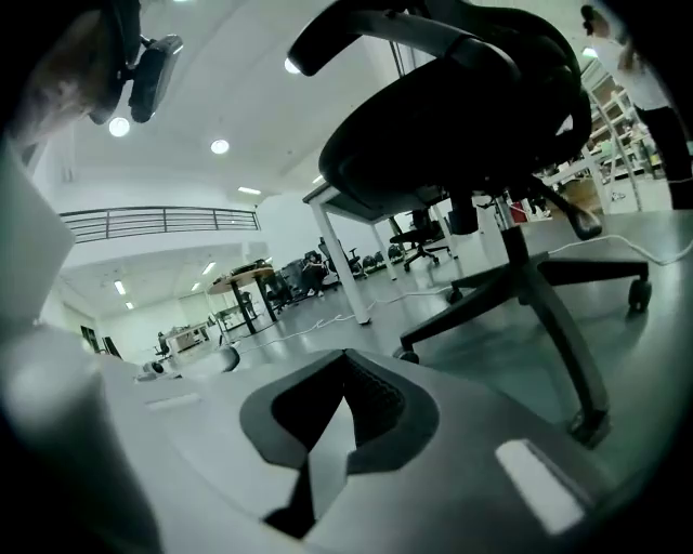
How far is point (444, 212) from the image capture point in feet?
16.30

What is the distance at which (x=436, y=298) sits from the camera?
77.3 centimetres

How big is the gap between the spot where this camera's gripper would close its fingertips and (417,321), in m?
0.62

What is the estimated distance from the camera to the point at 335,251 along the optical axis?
2.750 feet

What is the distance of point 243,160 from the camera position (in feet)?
16.52

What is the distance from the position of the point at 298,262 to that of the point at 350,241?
141.7 cm

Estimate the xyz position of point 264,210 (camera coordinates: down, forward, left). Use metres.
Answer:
(-2.045, 5.001, 2.721)

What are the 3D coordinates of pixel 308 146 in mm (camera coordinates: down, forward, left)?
(-5328, 5921, 1608)

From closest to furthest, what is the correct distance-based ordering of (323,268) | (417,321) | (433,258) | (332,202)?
(417,321) < (332,202) < (433,258) < (323,268)

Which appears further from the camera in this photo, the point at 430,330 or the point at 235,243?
the point at 235,243

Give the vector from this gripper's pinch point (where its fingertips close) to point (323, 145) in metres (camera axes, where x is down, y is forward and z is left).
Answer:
(-5.609, 6.058, 0.986)

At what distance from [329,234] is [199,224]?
194.57 inches

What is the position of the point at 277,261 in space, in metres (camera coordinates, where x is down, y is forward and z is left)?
(-0.310, 4.898, 2.125)

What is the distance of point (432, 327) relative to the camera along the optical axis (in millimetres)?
360

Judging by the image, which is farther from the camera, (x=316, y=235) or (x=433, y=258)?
(x=316, y=235)

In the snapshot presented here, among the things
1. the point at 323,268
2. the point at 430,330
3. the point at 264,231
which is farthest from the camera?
the point at 264,231

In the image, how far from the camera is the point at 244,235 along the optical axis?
4604 millimetres

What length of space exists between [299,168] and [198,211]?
16.818ft

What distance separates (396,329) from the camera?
64.6 cm

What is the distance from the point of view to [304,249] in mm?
4467

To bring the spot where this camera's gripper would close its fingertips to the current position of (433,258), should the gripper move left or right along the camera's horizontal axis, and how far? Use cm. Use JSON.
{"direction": "right", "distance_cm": 96.8}

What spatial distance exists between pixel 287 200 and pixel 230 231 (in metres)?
1.97

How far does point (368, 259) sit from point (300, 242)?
2.02 metres

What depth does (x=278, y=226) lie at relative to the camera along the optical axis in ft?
15.66

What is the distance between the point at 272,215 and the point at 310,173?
4.49 m

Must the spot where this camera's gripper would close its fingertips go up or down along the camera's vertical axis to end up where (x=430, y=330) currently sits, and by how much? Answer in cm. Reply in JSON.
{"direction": "down", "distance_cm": 9.3}
